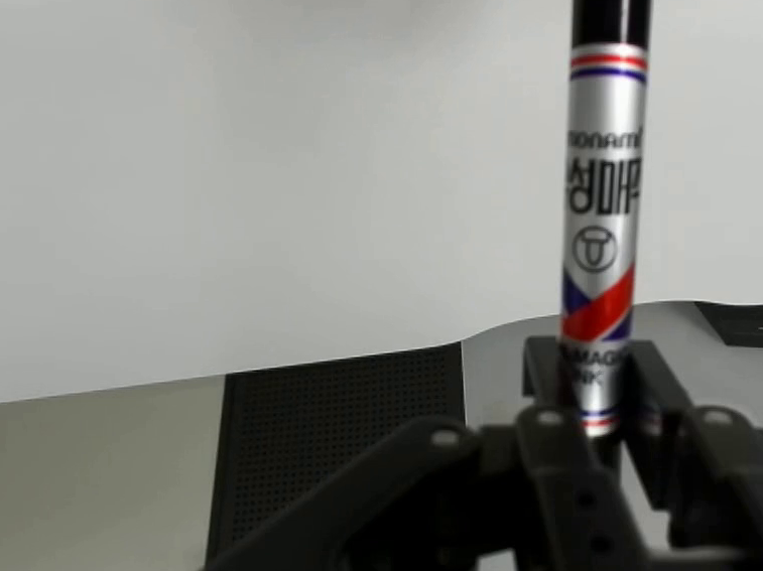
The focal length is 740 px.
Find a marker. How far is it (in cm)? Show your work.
Location: (595, 186)
Edge pixels: (565, 184), (640, 188)
Span in pixels = sqrt((640 - 565)**2 + (188 - 184)**2) = 75 px
True span ~ 1.5 cm
Distance from the camera = focal length * true span / span in pixels = 740 * 1.5 / 75 = 14.8 cm
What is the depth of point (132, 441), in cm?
99.9
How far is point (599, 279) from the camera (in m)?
0.15
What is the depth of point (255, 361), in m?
0.65
